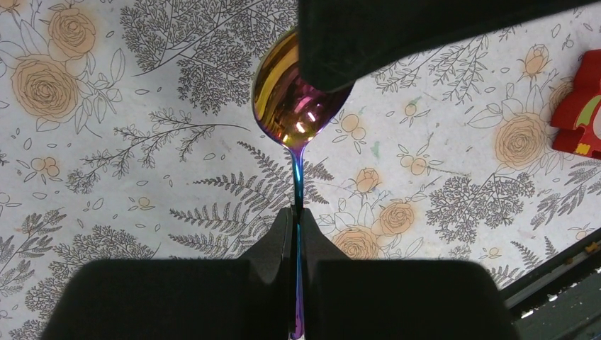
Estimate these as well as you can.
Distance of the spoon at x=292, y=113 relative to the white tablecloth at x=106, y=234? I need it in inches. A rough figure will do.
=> Roughly 8 in.
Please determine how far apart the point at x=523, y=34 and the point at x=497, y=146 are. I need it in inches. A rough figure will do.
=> Around 3 in, point to point.
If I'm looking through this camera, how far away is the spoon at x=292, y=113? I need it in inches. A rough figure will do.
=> I'd say 4 in.
